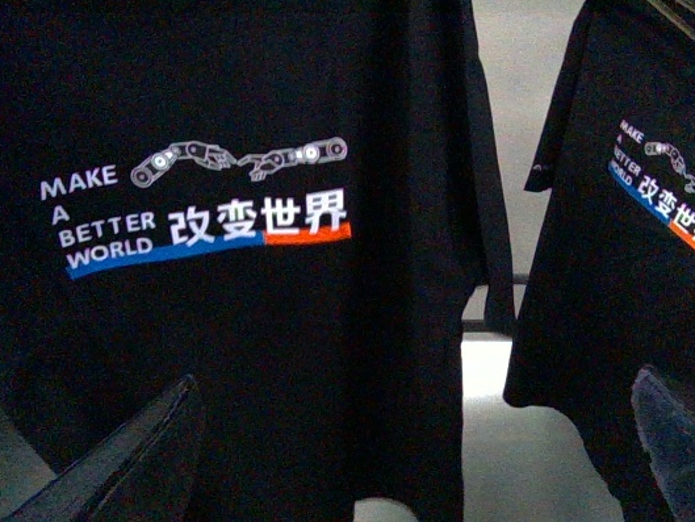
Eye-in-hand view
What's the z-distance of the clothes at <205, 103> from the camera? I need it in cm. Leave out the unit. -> 37.6
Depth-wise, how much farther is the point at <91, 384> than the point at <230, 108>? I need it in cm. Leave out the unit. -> 7.9
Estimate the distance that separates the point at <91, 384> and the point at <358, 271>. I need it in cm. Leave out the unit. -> 25.2
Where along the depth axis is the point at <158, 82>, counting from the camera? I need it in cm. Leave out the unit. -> 37.0
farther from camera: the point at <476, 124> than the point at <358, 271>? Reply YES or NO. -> NO
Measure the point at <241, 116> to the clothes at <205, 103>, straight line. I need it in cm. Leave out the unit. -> 2.6
